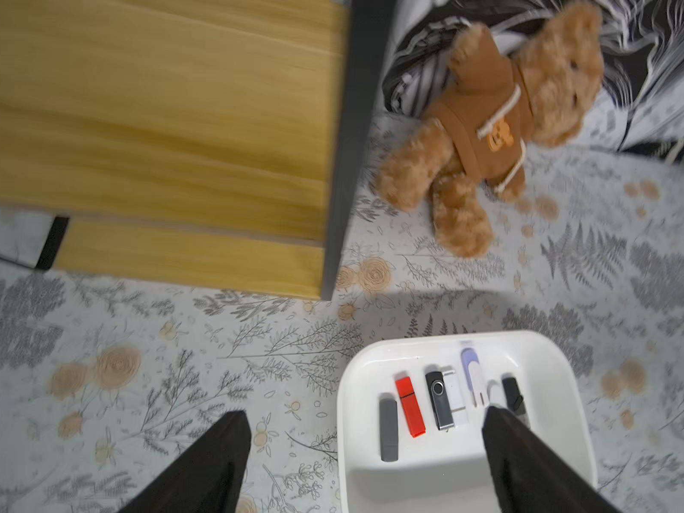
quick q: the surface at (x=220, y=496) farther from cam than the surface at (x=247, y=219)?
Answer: No
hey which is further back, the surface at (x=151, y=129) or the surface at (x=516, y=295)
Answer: The surface at (x=516, y=295)
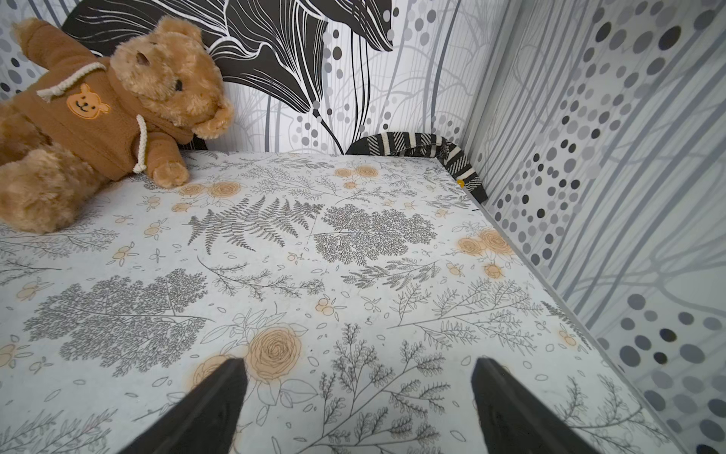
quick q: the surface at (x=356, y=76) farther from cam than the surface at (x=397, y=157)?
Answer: No
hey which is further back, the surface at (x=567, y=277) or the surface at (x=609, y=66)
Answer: The surface at (x=567, y=277)
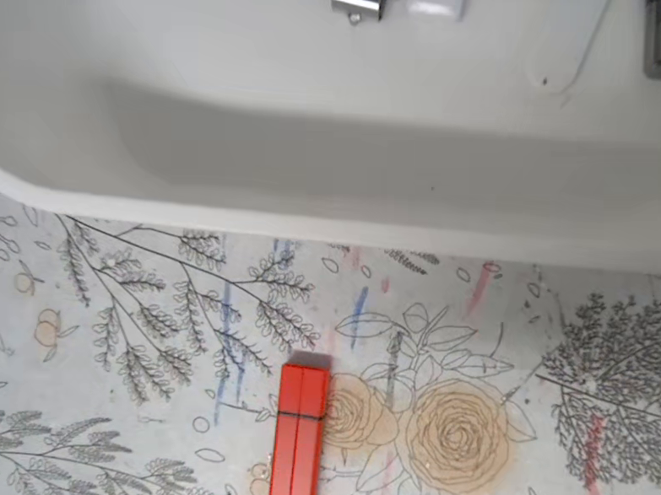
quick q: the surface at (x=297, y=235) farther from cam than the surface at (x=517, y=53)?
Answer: No
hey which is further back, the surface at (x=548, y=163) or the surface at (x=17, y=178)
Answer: The surface at (x=548, y=163)
